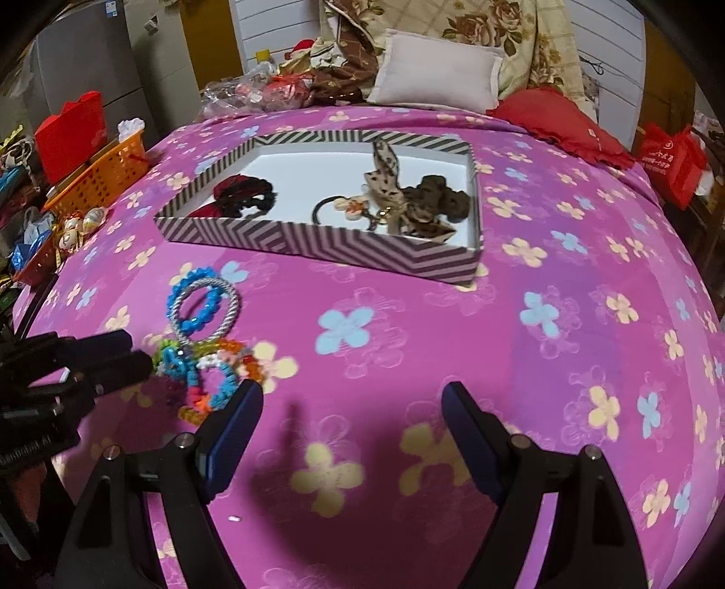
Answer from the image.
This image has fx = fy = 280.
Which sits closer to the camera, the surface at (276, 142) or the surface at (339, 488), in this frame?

The closer one is the surface at (339, 488).

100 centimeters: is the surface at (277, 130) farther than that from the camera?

nope

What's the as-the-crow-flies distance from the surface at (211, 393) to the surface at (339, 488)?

approx 9.8 centimeters

